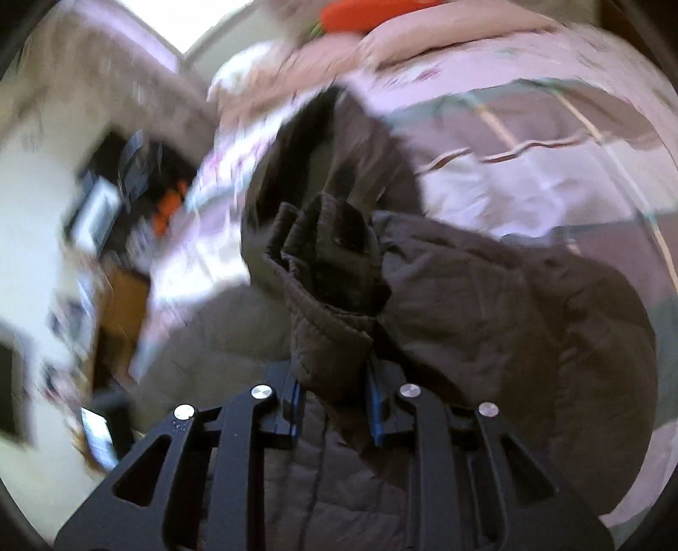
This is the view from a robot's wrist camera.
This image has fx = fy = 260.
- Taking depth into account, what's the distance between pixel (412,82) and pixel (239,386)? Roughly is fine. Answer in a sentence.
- The actual distance between pixel (412,82) and pixel (239,386) is close to 70 centimeters.
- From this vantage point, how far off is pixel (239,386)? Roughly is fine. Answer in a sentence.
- The estimated depth of pixel (239,386) from the camera is 33 centimeters.
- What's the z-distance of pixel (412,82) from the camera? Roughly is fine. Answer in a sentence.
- The camera sees pixel (412,82) at a depth of 47 centimeters.
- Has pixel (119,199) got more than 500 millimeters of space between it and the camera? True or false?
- true
